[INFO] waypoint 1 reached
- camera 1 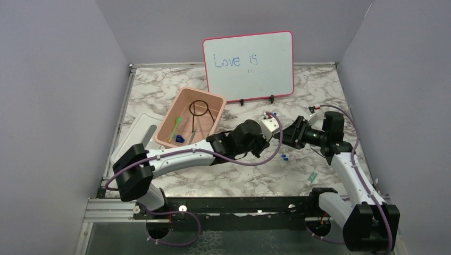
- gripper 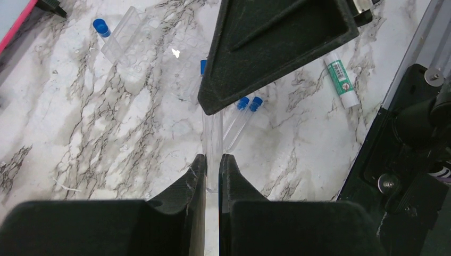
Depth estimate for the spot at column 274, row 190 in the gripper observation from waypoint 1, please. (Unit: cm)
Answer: 30.2
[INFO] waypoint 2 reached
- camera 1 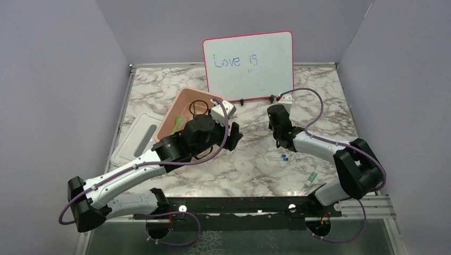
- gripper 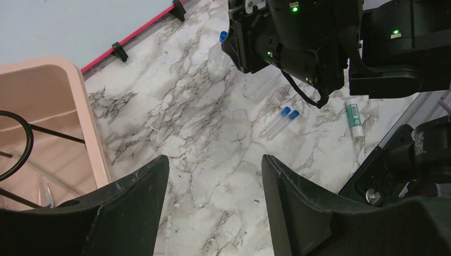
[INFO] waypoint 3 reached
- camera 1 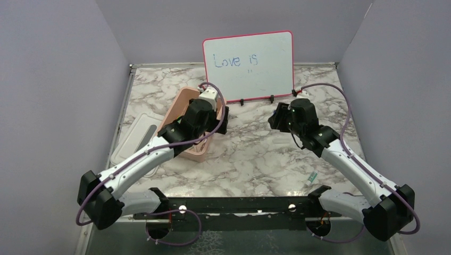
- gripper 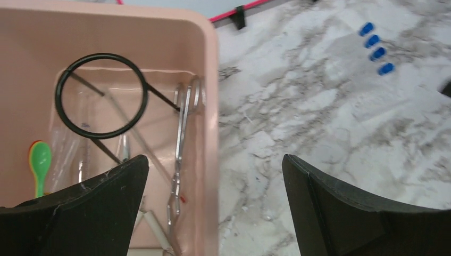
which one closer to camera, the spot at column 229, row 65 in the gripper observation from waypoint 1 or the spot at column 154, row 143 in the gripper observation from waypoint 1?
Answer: spot at column 229, row 65 in the gripper observation from waypoint 1
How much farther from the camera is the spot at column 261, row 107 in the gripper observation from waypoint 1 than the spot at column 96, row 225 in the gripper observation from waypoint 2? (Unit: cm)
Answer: 25.9
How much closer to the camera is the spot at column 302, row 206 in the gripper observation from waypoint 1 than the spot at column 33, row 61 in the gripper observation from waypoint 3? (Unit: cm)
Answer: 21.4
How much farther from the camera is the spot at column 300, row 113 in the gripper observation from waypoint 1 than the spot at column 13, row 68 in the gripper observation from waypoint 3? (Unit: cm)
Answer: 9.8
